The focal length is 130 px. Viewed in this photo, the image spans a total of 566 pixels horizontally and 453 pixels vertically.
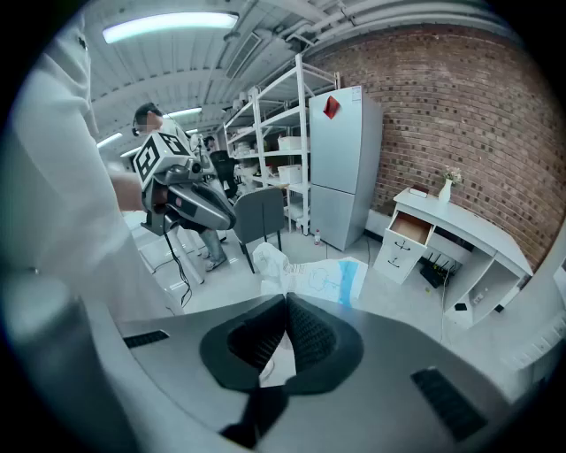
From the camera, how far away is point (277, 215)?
111.2cm

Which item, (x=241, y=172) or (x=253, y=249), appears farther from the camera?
(x=241, y=172)

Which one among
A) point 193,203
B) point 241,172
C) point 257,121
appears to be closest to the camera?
point 193,203

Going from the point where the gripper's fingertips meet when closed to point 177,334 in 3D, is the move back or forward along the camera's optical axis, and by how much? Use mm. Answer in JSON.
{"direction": "back", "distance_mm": 63}

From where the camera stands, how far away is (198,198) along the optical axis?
0.599 feet

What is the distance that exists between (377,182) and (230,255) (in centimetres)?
208.7

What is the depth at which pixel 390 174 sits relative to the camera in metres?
1.281

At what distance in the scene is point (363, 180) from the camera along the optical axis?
115.2 cm

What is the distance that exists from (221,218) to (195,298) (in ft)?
4.823

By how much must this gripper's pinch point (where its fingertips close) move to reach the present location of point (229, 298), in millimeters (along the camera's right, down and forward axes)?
(-526, 639, 1050)

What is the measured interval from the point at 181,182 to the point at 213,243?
4.401ft

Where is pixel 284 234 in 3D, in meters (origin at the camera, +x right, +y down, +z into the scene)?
(-0.008, 0.105, 1.954)

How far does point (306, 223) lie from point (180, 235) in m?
2.163

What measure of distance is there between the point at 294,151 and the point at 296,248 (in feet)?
3.845

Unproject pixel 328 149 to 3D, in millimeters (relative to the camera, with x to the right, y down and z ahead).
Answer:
(416, -742, 1150)

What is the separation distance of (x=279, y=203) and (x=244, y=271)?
2.867ft

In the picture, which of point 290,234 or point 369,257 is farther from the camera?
point 290,234

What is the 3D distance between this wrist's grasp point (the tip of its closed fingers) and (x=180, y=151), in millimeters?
272

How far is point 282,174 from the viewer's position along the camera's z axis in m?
1.837

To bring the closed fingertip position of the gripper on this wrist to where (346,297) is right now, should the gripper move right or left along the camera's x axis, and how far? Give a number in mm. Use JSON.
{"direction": "right", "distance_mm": 64}

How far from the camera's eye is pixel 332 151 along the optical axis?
44.43 inches

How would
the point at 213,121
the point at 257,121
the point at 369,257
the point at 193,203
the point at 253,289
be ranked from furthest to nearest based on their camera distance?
1. the point at 213,121
2. the point at 257,121
3. the point at 369,257
4. the point at 253,289
5. the point at 193,203

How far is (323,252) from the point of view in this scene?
1589 mm

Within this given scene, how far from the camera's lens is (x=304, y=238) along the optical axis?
6.045ft

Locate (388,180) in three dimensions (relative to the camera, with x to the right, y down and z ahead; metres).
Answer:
(1.235, -0.557, 1.325)

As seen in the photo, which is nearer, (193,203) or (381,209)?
(193,203)

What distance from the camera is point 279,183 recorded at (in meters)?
1.947
